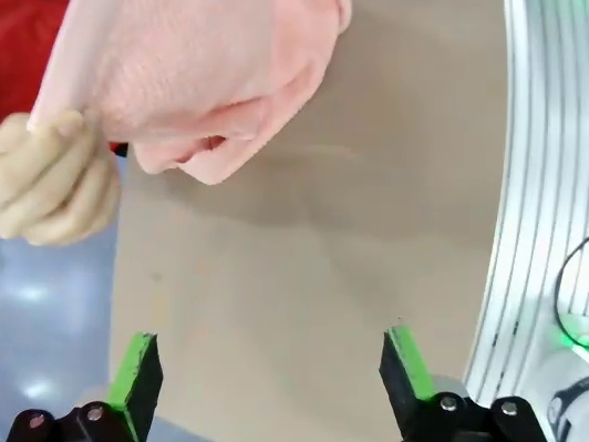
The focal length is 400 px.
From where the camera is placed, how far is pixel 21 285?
213.5 cm

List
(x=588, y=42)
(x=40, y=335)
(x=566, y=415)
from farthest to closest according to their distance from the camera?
1. (x=40, y=335)
2. (x=588, y=42)
3. (x=566, y=415)

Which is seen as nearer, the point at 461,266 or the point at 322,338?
the point at 461,266

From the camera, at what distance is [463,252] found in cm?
48.0

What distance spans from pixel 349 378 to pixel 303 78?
42.0 centimetres

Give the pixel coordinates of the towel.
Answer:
(219, 55)

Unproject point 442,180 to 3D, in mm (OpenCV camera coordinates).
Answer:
(189, -53, 490)

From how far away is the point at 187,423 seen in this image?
62.2cm

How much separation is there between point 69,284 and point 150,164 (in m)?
1.705

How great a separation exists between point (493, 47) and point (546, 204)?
0.876 feet

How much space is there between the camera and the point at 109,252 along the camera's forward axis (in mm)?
1837

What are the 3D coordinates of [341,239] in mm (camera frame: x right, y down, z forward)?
(63, 25, 536)

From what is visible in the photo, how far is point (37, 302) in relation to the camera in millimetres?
2071

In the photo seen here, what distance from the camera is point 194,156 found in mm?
608

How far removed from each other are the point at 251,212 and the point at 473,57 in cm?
38.2

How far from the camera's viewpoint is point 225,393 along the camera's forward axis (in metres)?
0.596

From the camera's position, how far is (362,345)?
1.717 feet

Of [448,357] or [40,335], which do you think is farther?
[40,335]
